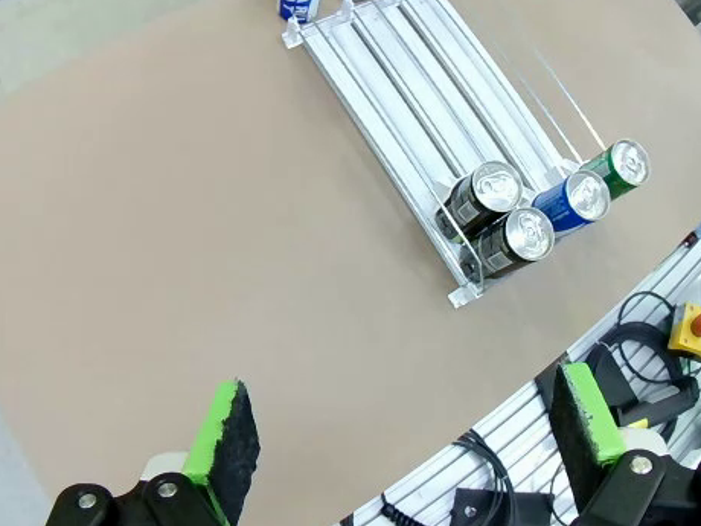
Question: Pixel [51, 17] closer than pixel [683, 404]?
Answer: No.

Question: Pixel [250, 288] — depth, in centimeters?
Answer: Approximately 56.0 centimeters.

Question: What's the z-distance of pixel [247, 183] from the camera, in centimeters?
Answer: Pixel [247, 183] sits about 58.1 centimeters away.

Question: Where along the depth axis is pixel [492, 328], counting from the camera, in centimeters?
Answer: 60.2 centimeters, roughly.

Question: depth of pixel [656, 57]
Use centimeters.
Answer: It's 75.5 centimeters away.

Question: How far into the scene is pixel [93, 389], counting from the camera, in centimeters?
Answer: 50.7 centimeters.

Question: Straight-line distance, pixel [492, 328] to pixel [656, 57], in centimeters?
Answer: About 54.6 centimeters apart.

